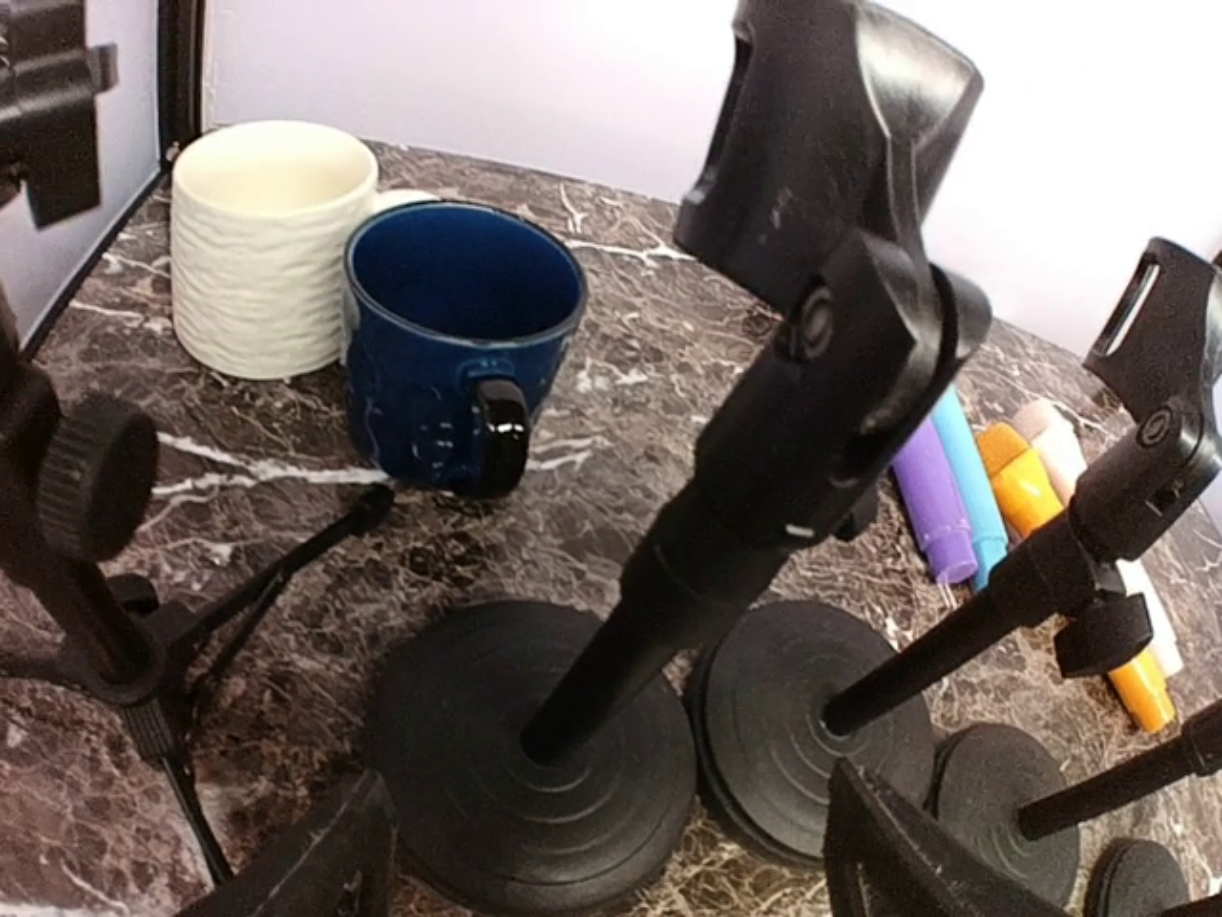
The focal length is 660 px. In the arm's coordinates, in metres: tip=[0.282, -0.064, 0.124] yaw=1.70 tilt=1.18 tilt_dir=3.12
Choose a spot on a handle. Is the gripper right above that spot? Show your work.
Handle: pixel (499, 396)
Where the gripper would land: (496, 870)
Gap right in the picture ≈ -0.021 m
Gap up in the picture ≈ 0.124 m
Picture right, in the arm's axes = (cos(yaw), sin(yaw)) = (cos(1.70), sin(1.70)) = (-0.129, 0.992)
Picture up, in the arm's axes = (-sin(yaw), cos(yaw)) = (-0.992, -0.129)
Move = gap right × picture right + gap up × picture up = -0.021 × (-0.129, 0.992) + 0.124 × (-0.992, -0.129) = (-0.120, -0.037) m
New position = tip + move = (0.282, -0.064) + (-0.120, -0.037) = (0.162, -0.101) m
Distance to move = √((-0.120)² + (-0.037)²) = 0.126 m
Lined up (within 0.02 m)? 0.126 ≥ 0.02, so no
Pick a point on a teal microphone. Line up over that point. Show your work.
Teal microphone: pixel (990, 539)
Where the gripper would land: (496, 870)
Gap right in the picture ≈ 0.259 m
Gap up in the picture ≈ 0.160 m
Picture right, in the arm's axes = (cos(yaw), sin(yaw)) = (cos(1.70), sin(1.70)) = (-0.129, 0.992)
Picture up, in the arm's axes = (-sin(yaw), cos(yaw)) = (-0.992, -0.129)
Move = gap right × picture right + gap up × picture up = 0.259 × (-0.129, 0.992) + 0.160 × (-0.992, -0.129) = (-0.192, 0.236) m
New position = tip + move = (0.282, -0.064) + (-0.192, 0.236) = (0.090, 0.172) m
Distance to move = √((-0.192)² + 0.236²) = 0.304 m
Already lined up (within 0.02 m)? 0.304 ≥ 0.02, so no
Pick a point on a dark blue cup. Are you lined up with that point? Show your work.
Dark blue cup: pixel (468, 295)
Where the gripper would land: (496, 870)
Gap right in the picture ≈ -0.038 m
Gap up in the picture ≈ 0.217 m
Picture right, in the arm's axes = (cos(yaw), sin(yaw)) = (cos(1.70), sin(1.70)) = (-0.129, 0.992)
Picture up, in the arm's axes = (-sin(yaw), cos(yaw)) = (-0.992, -0.129)
Move = gap right × picture right + gap up × picture up = -0.038 × (-0.129, 0.992) + 0.217 × (-0.992, -0.129) = (-0.210, -0.066) m
New position = tip + move = (0.282, -0.064) + (-0.210, -0.066) = (0.072, -0.130) m
Distance to move = √((-0.210)² + (-0.066)²) = 0.220 m
Lined up (within 0.02 m)? 0.220 ≥ 0.02, so no
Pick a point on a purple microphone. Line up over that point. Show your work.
Purple microphone: pixel (923, 467)
Where the gripper would land: (496, 870)
Gap right in the picture ≈ 0.219 m
Gap up in the picture ≈ 0.201 m
Picture right, in the arm's axes = (cos(yaw), sin(yaw)) = (cos(1.70), sin(1.70)) = (-0.129, 0.992)
Picture up, in the arm's axes = (-sin(yaw), cos(yaw)) = (-0.992, -0.129)
Move = gap right × picture right + gap up × picture up = 0.219 × (-0.129, 0.992) + 0.201 × (-0.992, -0.129) = (-0.228, 0.191) m
New position = tip + move = (0.282, -0.064) + (-0.228, 0.191) = (0.054, 0.127) m
Distance to move = √((-0.228)² + 0.191²) = 0.297 m
Already lined up (within 0.02 m)? 0.297 ≥ 0.02, so no
